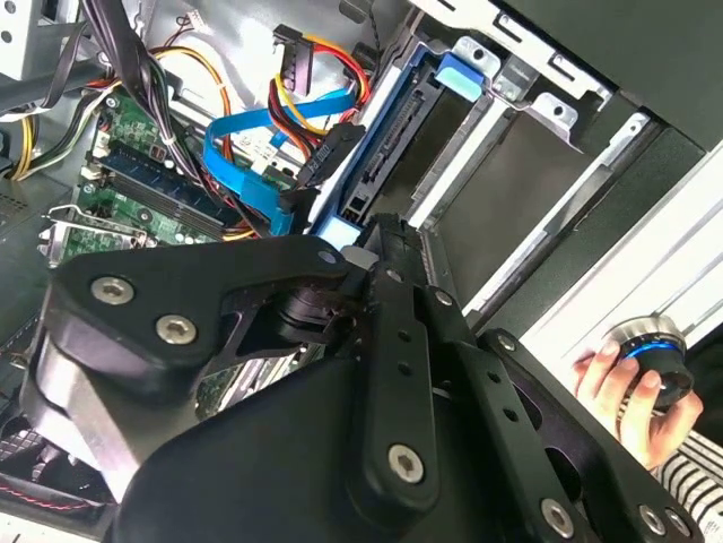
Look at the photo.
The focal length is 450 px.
The point at (610, 89) is how far from the camera? Measure in cm.
Answer: 14.6
Depth comparison between the point at (554, 117) and the point at (151, 35): which is farther?
Answer: point at (151, 35)
Report the depth value at the point at (184, 449). Measure in cm.
Answer: 5.8
Is the point at (175, 215) in excess of 40 centimetres from the lens?
Answer: No.
What's the straight distance from the point at (184, 449) over to the point at (59, 507)? Measure in cm.
Answer: 32.8
Please report the distance between the lens and the point at (59, 507). Measure in cm.
Answer: 29.7
Tell me how far into the scene the point at (490, 97) sits, measured from the camera. Measure in cm.
Answer: 16.4
